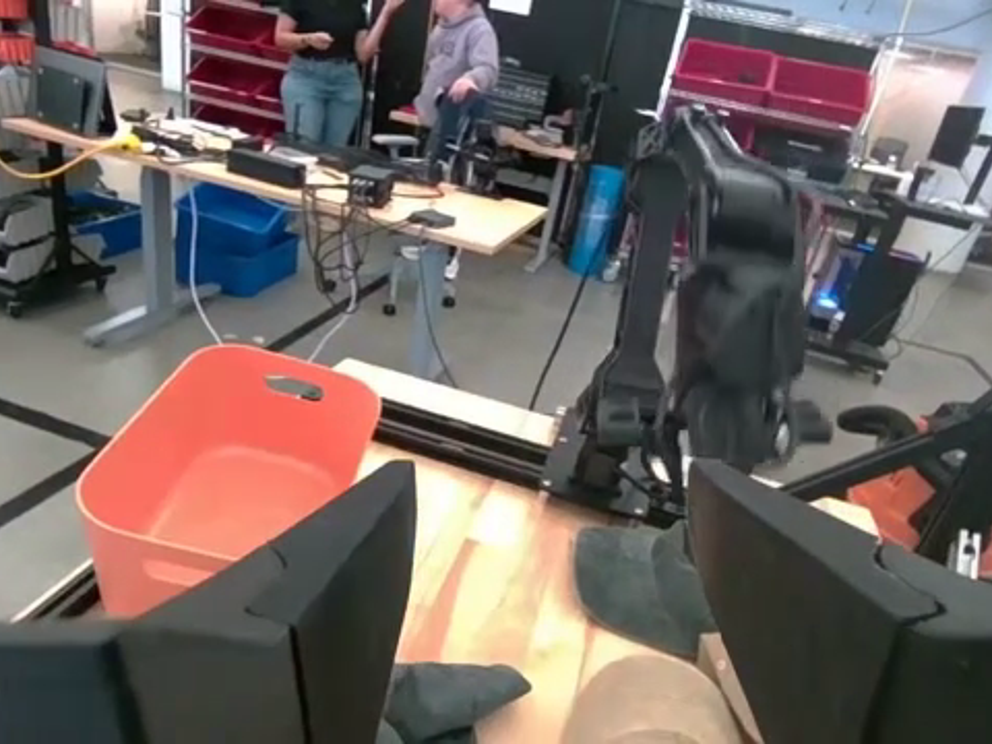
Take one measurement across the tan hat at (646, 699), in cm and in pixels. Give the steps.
Actual size ≈ 11.3 cm
Opposite edges: (577, 699), (724, 699)
Size in pixels = 724 − 577 = 147 px
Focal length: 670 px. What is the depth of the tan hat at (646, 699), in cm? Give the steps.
Depth = focal length × actual size ÷ size in pixels = 670 × 11.3 ÷ 147 = 51.5 cm
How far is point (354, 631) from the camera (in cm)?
7.5
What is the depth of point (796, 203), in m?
0.480
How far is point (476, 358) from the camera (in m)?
3.306
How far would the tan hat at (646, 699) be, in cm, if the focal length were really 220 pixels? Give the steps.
Depth = focal length × actual size ÷ size in pixels = 220 × 11.3 ÷ 147 = 16.9 cm
